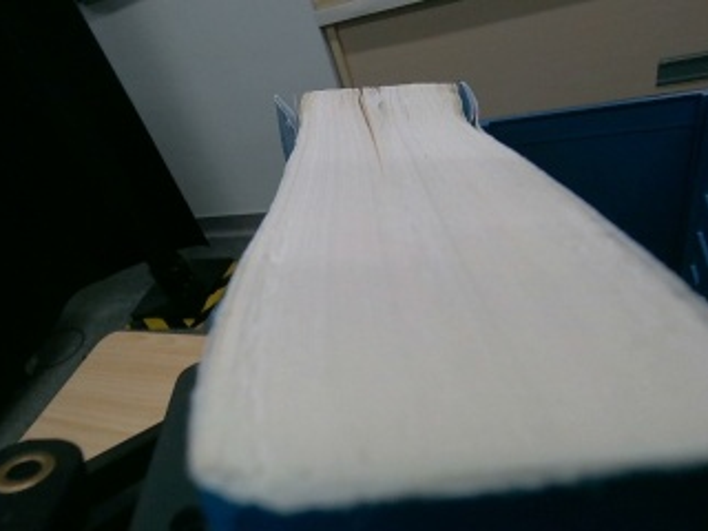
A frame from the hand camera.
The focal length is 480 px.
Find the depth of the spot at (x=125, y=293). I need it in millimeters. Estimated at 1742 mm.
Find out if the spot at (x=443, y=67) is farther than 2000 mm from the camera No.
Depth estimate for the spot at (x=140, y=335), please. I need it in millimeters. Its depth is about 624 mm.
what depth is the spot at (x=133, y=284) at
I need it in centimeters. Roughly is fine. Its depth is about 176 cm.
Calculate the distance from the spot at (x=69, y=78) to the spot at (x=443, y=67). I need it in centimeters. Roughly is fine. Roughly 101 cm in a straight line.
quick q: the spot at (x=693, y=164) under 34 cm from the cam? Yes.
